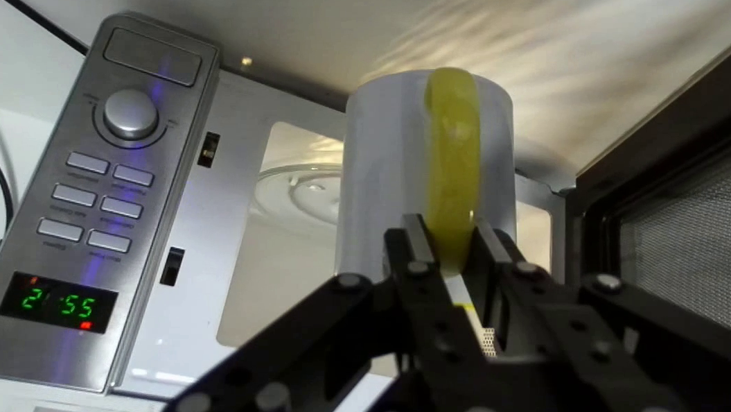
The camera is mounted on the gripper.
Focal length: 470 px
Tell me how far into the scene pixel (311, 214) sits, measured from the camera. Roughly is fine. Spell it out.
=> fifty-eight centimetres
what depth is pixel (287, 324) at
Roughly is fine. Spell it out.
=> ten centimetres
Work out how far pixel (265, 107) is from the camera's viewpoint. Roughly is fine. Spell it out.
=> thirty-seven centimetres
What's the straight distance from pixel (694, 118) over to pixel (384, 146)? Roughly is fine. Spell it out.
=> twenty-three centimetres
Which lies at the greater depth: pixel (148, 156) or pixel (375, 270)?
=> pixel (148, 156)
